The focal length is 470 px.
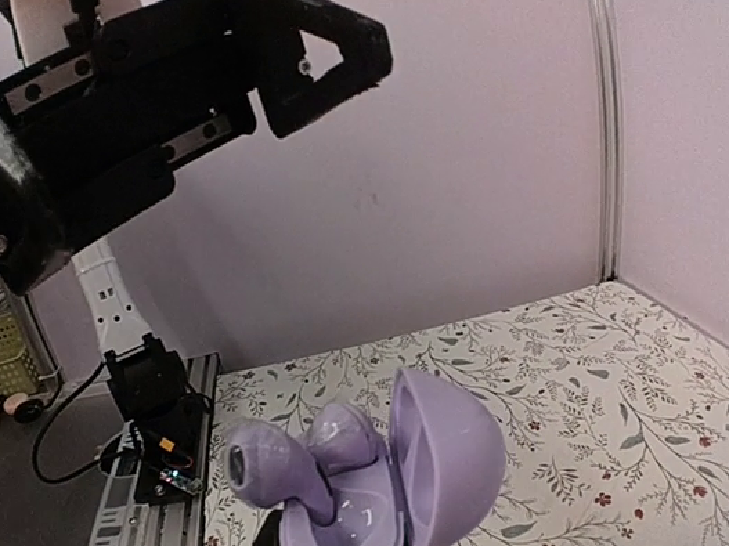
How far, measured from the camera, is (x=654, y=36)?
0.568 metres

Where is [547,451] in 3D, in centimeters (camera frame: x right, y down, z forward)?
(19.4, 18.5, 44.6)

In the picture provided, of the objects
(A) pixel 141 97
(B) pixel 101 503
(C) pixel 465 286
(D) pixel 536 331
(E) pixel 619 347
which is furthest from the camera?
(C) pixel 465 286

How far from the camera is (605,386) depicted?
0.522 meters

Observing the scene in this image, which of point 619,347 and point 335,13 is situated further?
point 619,347

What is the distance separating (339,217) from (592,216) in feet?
1.539

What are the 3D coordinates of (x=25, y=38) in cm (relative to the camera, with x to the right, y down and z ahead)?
(-12.0, -8.6, 12.4)

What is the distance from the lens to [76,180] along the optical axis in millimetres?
137

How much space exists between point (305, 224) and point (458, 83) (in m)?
0.317

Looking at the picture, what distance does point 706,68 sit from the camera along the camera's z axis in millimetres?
494

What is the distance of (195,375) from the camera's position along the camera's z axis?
0.678 meters

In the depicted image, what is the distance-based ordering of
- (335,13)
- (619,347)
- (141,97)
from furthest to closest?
(619,347), (141,97), (335,13)

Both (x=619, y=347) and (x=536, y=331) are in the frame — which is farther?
(x=536, y=331)

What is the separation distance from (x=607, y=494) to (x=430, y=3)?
66.5 centimetres

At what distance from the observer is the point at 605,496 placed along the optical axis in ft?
1.229

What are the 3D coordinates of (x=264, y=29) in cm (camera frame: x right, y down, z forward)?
(-3.3, -8.4, 14.6)

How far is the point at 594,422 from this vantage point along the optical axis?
0.472 m

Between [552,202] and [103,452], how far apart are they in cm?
79.6

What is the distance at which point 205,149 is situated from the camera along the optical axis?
0.183 metres

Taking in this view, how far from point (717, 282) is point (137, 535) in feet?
2.678

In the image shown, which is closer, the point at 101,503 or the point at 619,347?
the point at 101,503

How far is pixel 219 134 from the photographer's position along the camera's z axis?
0.593ft

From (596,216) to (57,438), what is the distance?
969 mm
